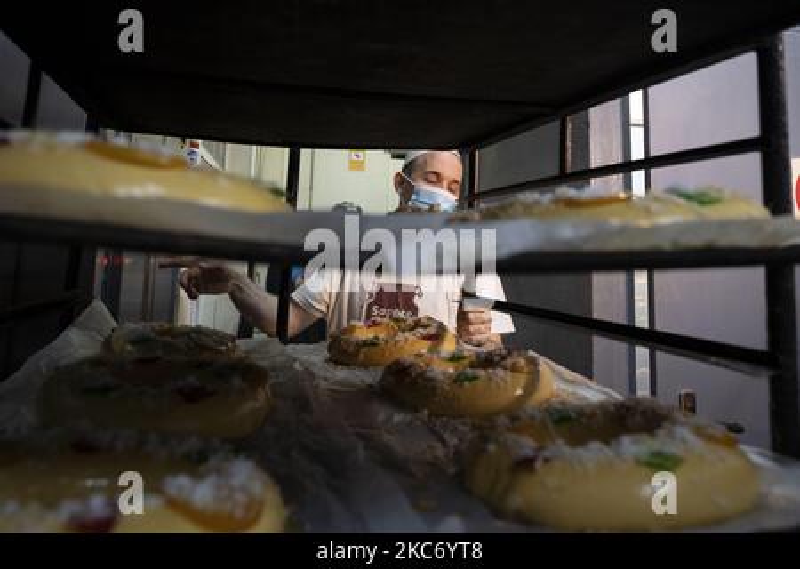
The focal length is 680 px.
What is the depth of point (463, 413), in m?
1.086
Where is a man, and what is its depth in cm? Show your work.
Pixel: (376, 294)
Opposite edges: (191, 297), (496, 276)
Size in pixels = sqrt((496 - 191)**2 + (297 - 276)**2) = 306 px
Physical size ~ 78.3 cm
Distance = focal length * physical size / size in pixels = 680 * 78.3 / 306 = 174.0 cm
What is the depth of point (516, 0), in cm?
80.5
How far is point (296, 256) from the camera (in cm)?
65.2
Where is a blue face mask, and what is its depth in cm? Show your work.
Pixel: (431, 198)
Opposite edges: (402, 175), (456, 205)
Size in pixels = sqrt((456 - 402)**2 + (205 - 175)**2) = 62 px
Physical size ~ 13.4 cm
Distance = focal length * physical size / size in pixels = 680 * 13.4 / 62 = 147.0 cm
